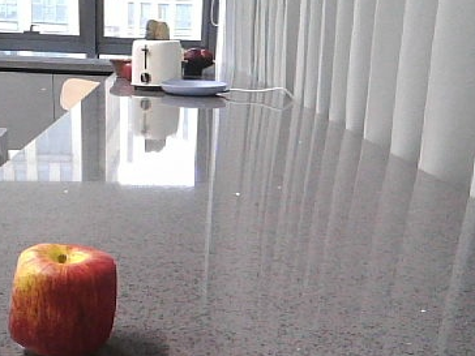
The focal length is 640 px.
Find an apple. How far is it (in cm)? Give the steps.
Position in the image: (65, 301)
Endpoints: (10, 297), (116, 305)
Apparent span = sqrt((116 - 10)**2 + (305 - 297)**2) = 106 px
Physical span ~ 6.3 cm
Depth = focal length * physical span / apparent span = 640 * 6.3 / 106 = 38.0 cm
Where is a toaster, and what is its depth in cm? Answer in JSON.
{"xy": [157, 60], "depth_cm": 219.4}
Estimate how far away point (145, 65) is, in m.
2.214
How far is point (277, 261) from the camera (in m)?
0.604
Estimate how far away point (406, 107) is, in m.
1.167
